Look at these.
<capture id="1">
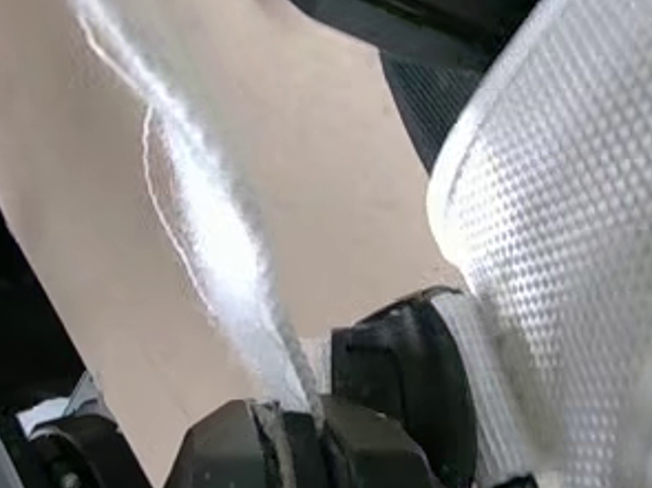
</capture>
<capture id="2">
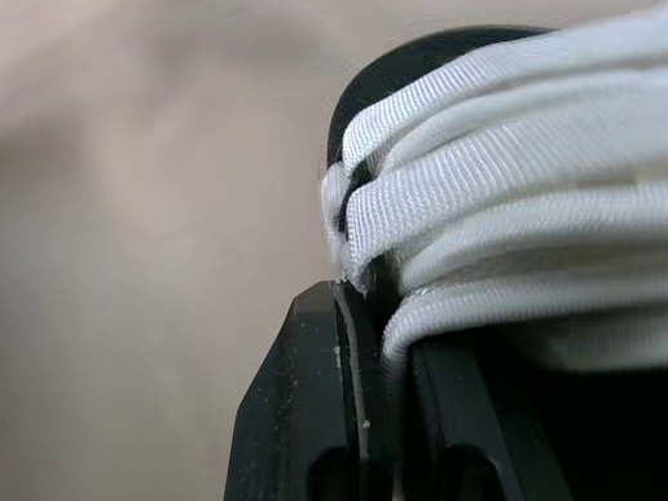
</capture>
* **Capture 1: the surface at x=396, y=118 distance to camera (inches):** 6.3
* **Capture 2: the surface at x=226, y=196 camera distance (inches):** 8.0
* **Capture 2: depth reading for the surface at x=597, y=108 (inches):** 2.6
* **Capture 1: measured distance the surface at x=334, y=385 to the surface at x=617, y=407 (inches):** 1.3
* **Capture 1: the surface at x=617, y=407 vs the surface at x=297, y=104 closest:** surface at x=617, y=407
